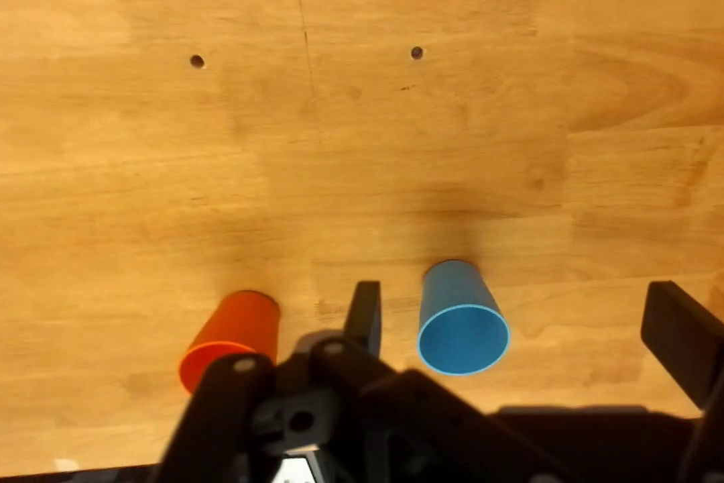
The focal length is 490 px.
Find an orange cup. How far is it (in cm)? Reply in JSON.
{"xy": [238, 325], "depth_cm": 41.4}
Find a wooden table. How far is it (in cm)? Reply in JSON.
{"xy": [433, 148], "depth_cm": 40.6}
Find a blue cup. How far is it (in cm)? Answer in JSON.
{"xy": [458, 288], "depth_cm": 40.6}
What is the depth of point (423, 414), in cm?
8.5
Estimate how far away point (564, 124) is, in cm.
40.3
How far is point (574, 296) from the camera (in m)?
0.496
